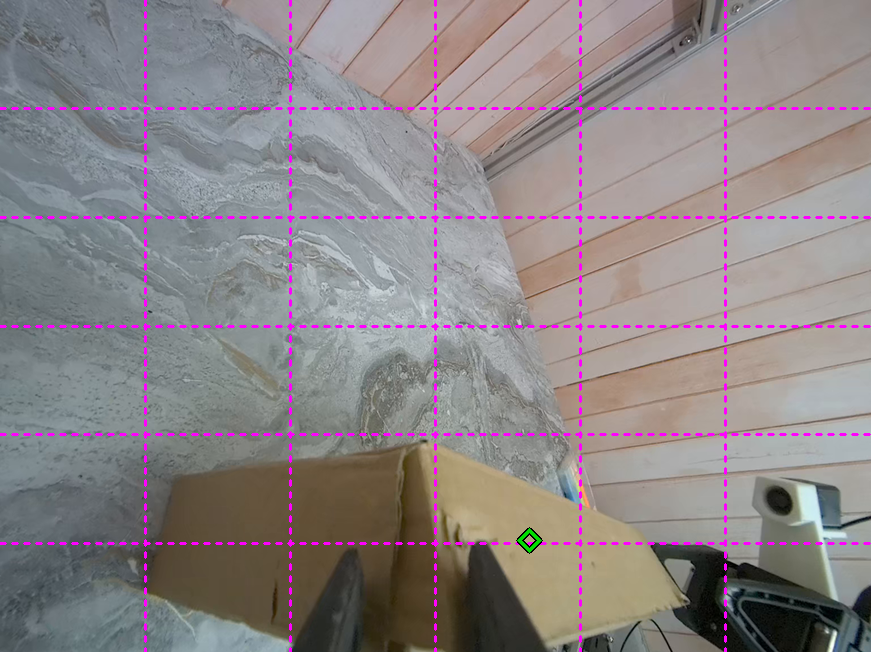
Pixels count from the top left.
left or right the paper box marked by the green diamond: Right
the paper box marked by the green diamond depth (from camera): 12cm
